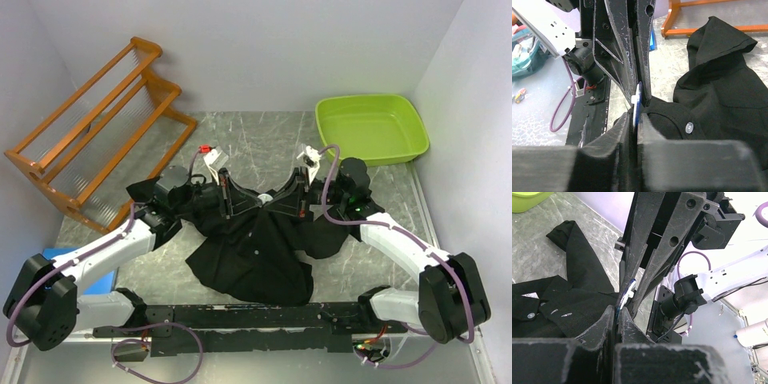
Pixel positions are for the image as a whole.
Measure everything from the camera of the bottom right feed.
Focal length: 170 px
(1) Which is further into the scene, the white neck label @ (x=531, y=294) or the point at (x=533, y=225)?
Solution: The point at (x=533, y=225) is farther.
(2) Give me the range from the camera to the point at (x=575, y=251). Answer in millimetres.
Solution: The camera is 434 millimetres from the point at (x=575, y=251).
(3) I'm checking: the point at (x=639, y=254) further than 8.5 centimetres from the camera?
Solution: Yes
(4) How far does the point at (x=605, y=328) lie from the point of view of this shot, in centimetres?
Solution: It's about 9.2 centimetres away.
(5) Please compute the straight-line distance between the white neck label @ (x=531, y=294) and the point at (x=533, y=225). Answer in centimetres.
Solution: Roughly 21.1 centimetres in a straight line.
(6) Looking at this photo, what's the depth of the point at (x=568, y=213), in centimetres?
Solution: It's 53.5 centimetres away.
